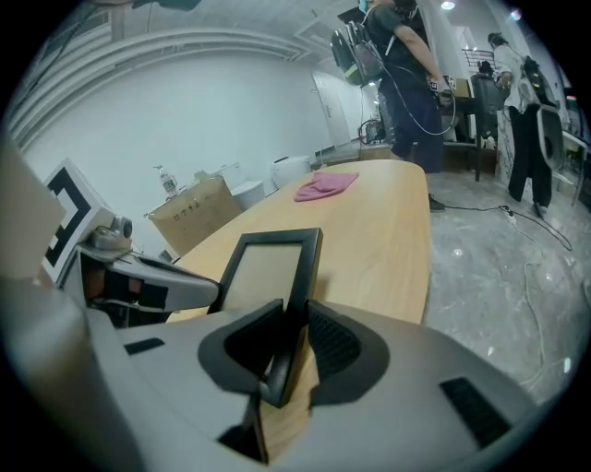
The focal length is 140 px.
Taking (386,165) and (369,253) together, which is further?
(386,165)

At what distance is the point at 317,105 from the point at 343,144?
1.359 meters

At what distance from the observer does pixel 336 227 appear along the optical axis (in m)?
0.219

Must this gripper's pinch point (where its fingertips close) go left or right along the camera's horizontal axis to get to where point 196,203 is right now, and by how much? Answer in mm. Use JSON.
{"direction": "left", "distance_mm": 628}

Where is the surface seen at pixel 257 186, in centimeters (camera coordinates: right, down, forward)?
(-35.5, -45.0, 125.7)

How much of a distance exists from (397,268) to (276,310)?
4.97 inches

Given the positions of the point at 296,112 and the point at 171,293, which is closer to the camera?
the point at 171,293

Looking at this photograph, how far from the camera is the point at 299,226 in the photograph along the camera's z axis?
261 mm

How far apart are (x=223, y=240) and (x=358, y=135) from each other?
5.529m

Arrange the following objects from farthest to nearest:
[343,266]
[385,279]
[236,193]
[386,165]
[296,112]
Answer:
[296,112] → [236,193] → [386,165] → [343,266] → [385,279]

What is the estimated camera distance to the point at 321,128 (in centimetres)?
265.3

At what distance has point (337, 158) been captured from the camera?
2.191 metres

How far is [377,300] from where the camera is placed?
10.9cm

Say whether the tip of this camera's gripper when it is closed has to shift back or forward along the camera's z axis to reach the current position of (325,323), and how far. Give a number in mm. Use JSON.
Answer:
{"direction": "back", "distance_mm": 29}

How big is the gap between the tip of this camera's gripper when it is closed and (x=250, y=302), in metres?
0.037

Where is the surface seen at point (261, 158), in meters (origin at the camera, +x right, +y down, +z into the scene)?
(-0.476, -1.102, 1.845)

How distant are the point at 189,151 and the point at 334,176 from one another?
168.5cm

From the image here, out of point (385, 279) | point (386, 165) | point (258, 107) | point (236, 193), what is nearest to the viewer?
point (385, 279)

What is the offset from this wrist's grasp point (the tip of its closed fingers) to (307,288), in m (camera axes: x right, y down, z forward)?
(0.018, -0.010, 0.000)

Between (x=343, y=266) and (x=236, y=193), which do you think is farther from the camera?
(x=236, y=193)

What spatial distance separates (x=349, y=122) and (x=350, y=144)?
1042 millimetres

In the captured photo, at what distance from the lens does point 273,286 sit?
11.8cm

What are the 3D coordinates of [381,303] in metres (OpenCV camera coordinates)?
(0.078, 0.062, 0.105)

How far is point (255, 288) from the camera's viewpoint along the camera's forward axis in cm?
12.3

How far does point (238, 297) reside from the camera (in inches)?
4.90

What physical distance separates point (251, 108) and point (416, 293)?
2455 mm

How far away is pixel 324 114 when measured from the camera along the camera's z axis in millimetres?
2645
